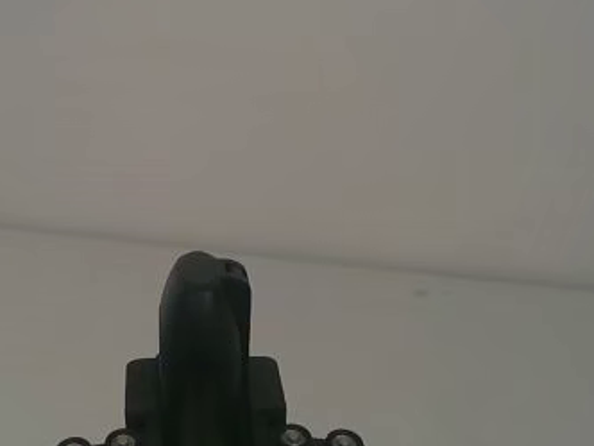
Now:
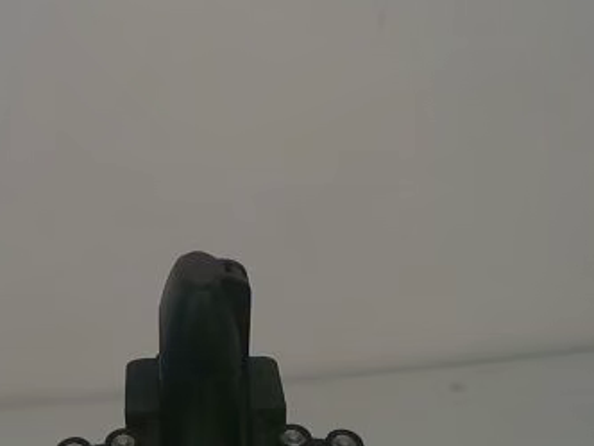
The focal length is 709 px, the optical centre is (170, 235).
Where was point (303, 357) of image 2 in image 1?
[273, 232]
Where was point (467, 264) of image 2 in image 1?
[466, 173]
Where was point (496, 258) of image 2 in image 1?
[496, 174]
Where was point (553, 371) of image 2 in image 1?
[519, 298]
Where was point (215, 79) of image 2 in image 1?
out of view
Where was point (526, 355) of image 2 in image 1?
[495, 279]
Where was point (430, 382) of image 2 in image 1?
[395, 283]
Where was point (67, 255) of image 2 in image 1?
[53, 70]
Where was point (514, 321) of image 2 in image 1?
[494, 242]
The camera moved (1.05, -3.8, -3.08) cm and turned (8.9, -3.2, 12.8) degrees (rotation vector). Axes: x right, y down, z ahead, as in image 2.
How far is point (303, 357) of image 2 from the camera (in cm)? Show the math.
Match in image 1: (273, 232)
Lens distortion: small
With the camera's turn undone = (273, 232) rotated by (-8.9, 3.2, -12.8) degrees = (324, 315)
Disparity in y = 315 - 357 = -42 px
Pixels from centre = 315 - 235 = 80 px
Depth = (focal length * move down - pixels from centre * move ahead) / disparity = (709 * (-3.8) - 80 * (-3.08)) / (-42) = (-2694.2 - (-246.4)) / (-42) = -2447.8 / (-42) = 58.3 cm
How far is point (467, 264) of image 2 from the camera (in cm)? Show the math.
Match in image 1: (466, 173)
Lens distortion: small
With the camera's turn undone = (466, 173) rotated by (-8.9, 3.2, -12.8) degrees = (501, 213)
Disparity in y = 213 - 264 = -51 px
Pixels from centre = 213 - 235 = -22 px
Depth = (focal length * move down - pixels from centre * move ahead) / disparity = (709 * (-3.8) - (-22) * (-3.08)) / (-51) = (-2694.2 - 67.76) / (-51) = -2761.96 / (-51) = 54.2 cm
